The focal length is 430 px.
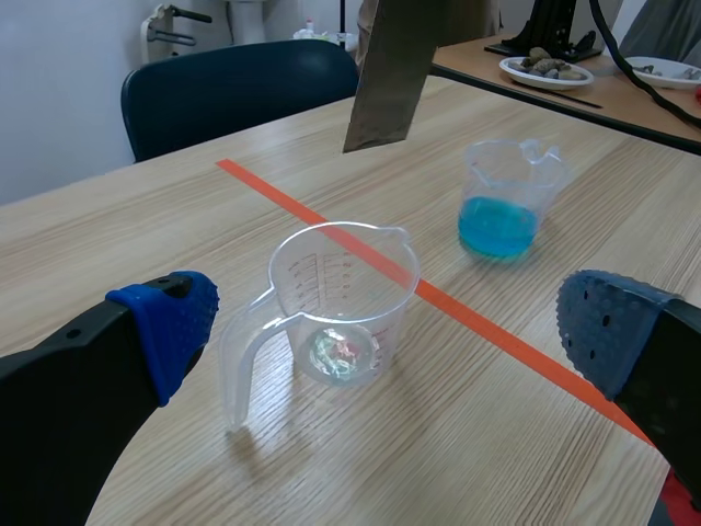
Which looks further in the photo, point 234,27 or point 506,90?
point 234,27

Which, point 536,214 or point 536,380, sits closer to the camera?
point 536,380

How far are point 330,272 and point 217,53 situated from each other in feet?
1.70

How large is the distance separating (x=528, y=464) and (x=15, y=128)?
1864mm

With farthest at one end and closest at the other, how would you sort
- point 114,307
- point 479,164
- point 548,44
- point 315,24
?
point 315,24 > point 548,44 > point 479,164 > point 114,307

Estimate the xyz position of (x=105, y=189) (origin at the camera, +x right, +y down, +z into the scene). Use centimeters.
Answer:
(-28.4, -9.4, 48.9)

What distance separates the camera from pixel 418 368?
0.32 m

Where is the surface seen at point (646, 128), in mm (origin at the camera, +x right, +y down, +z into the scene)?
(476, -232, 691)

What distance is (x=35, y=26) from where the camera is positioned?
144.3 cm

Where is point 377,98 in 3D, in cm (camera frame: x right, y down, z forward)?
(1.3, -9.8, 24.2)

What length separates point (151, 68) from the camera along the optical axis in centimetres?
59.9

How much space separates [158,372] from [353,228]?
218 millimetres

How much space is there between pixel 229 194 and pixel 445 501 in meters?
0.38

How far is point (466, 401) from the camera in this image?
0.30 m

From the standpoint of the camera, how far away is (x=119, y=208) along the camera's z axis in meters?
0.46

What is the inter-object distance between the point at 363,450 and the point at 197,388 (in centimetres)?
12.1

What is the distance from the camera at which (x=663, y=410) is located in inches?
2.99

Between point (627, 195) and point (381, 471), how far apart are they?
47.2cm

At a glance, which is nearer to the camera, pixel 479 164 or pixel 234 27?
pixel 479 164

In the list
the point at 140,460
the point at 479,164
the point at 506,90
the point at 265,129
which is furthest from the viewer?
the point at 506,90

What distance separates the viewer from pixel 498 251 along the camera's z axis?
0.41 m

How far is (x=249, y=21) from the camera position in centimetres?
234.8

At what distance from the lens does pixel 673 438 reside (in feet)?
0.25
